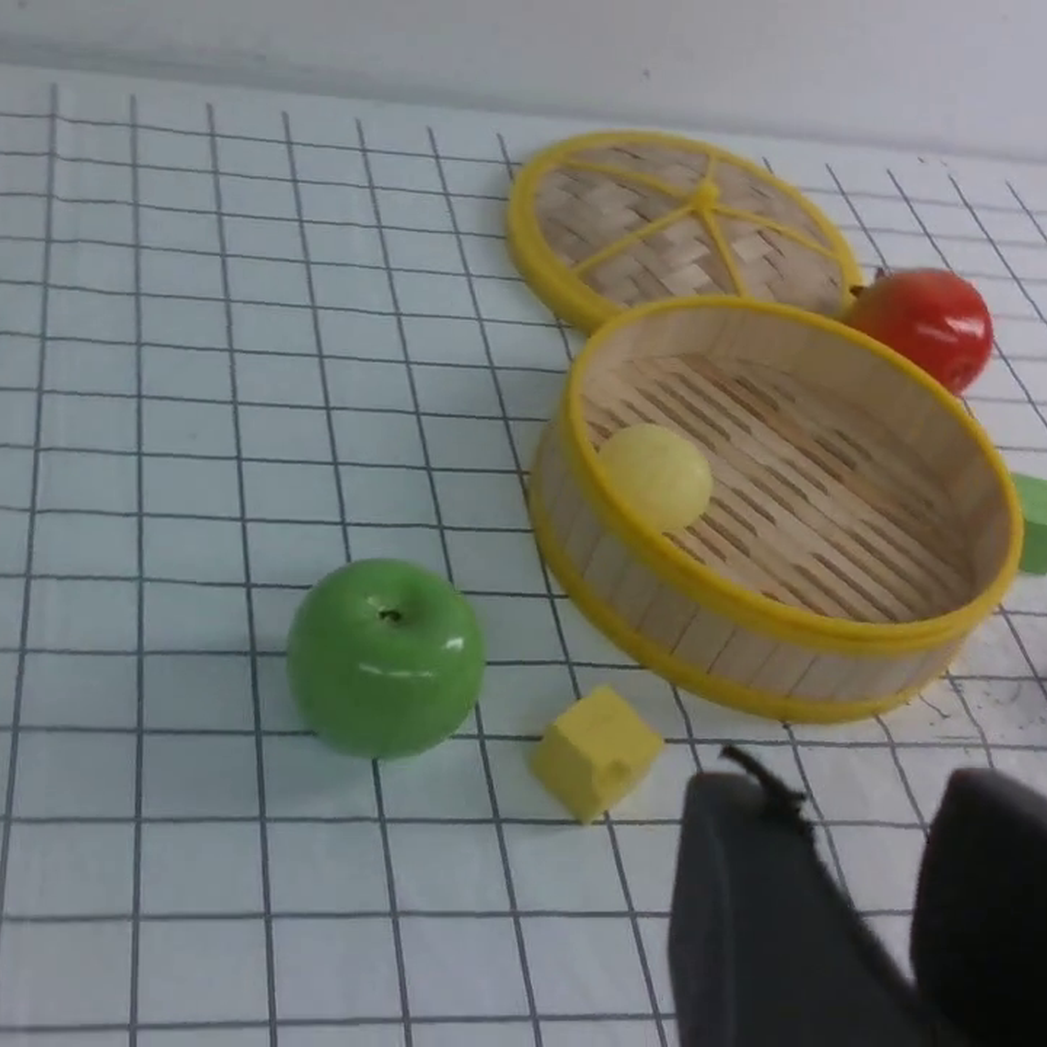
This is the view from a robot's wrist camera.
the basket located at (714, 642) z distance from camera ... 56.4 cm.
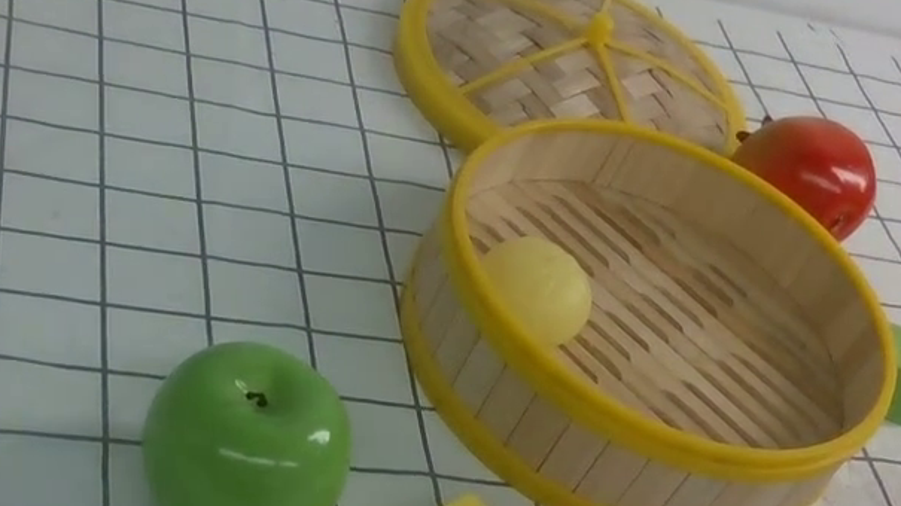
the basket located at (648, 448) z distance from camera ... 54.6 cm.
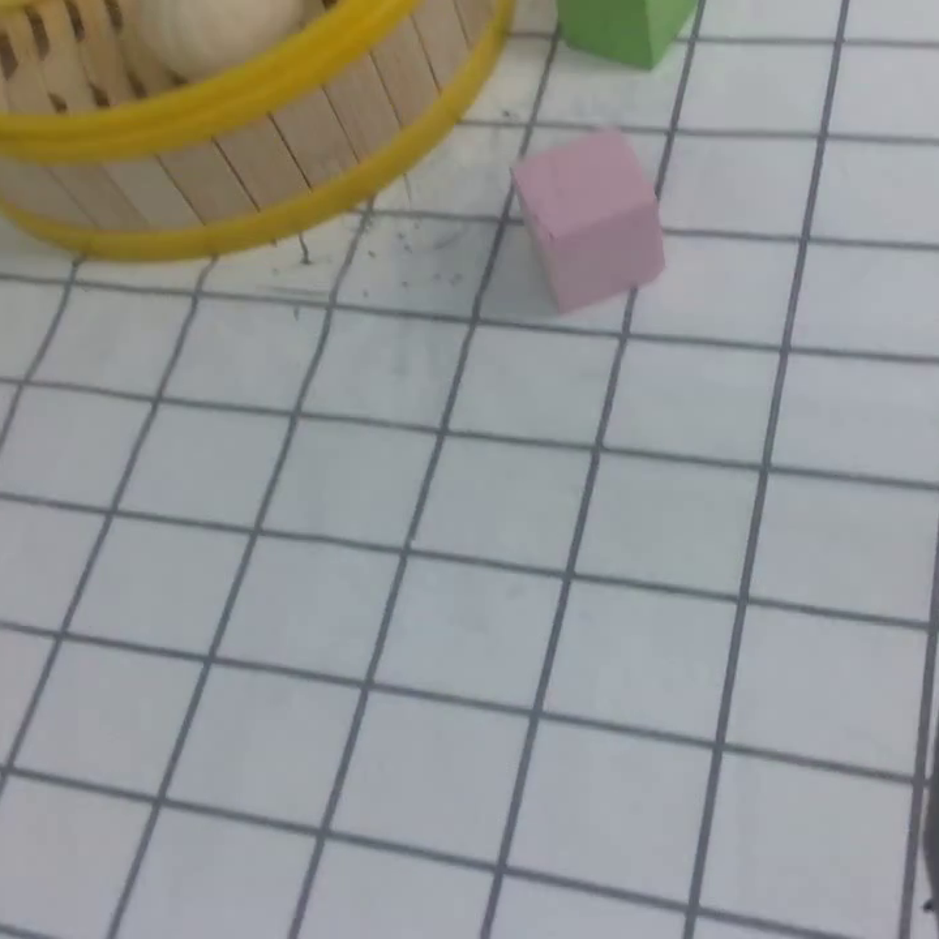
the pink cube located at (590, 219) z distance from camera ... 33.3 cm.
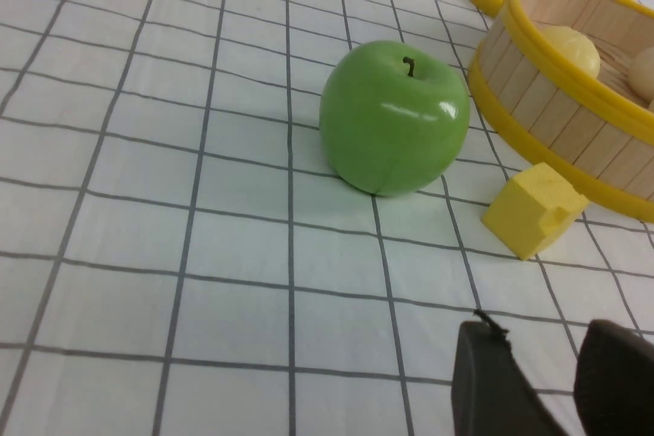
the yellow cube located at (533, 209) z distance from camera ... 28.9 cm.
